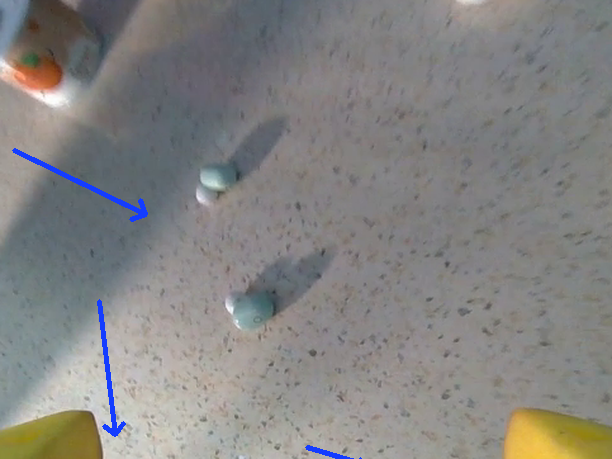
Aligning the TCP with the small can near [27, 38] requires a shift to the left.
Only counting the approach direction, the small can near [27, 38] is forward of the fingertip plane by 0.29 m.
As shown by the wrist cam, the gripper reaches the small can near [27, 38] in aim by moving up.
